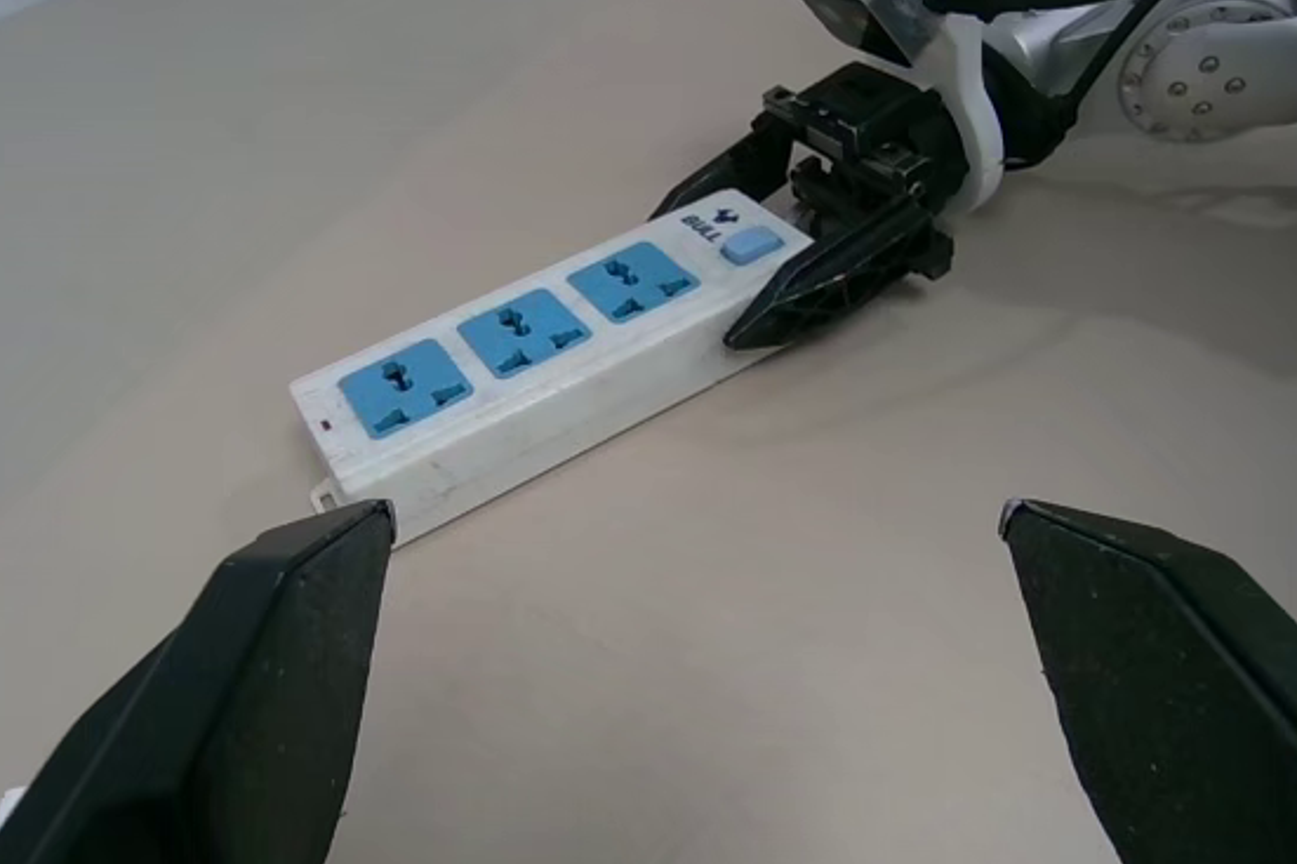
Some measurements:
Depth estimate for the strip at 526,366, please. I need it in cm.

It's about 29.6 centimeters away.

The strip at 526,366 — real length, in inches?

It's 6.9 inches long.

